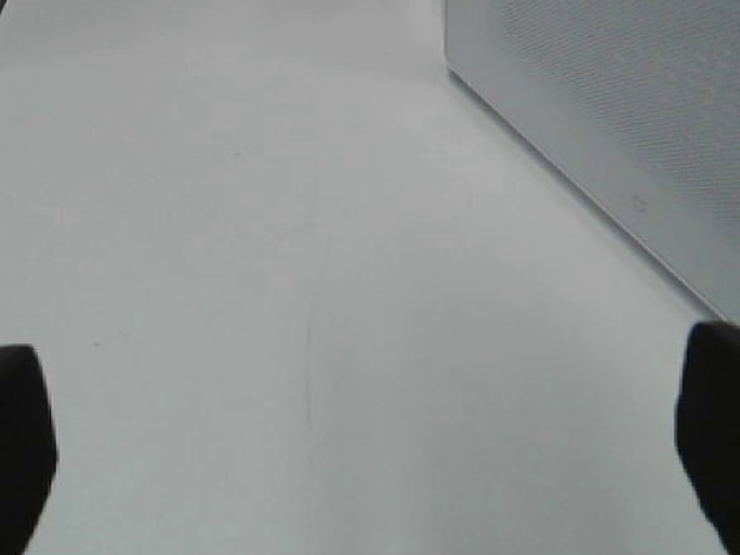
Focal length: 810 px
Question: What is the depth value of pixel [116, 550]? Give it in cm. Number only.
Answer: 37.4

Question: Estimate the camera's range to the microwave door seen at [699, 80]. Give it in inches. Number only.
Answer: 13.5

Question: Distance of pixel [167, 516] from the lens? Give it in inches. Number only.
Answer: 15.0

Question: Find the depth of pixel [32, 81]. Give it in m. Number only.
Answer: 0.573

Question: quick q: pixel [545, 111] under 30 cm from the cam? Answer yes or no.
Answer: no

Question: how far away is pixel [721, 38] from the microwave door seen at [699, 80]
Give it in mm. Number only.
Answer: 24

